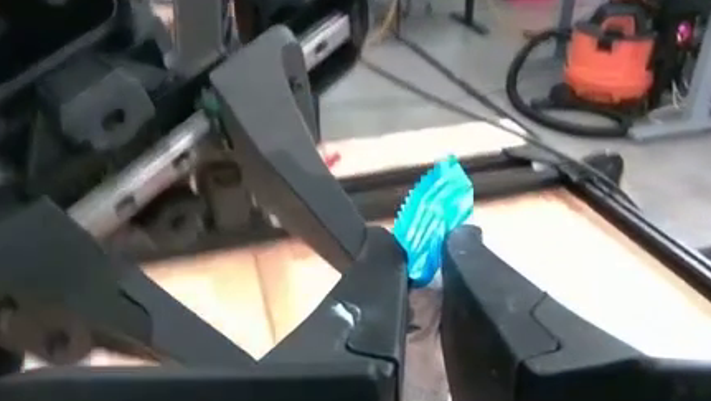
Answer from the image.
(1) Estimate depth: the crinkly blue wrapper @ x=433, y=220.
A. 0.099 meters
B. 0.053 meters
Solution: A
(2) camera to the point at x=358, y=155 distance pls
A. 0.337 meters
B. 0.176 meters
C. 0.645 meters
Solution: C
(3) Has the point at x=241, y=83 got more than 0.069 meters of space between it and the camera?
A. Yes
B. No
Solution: A
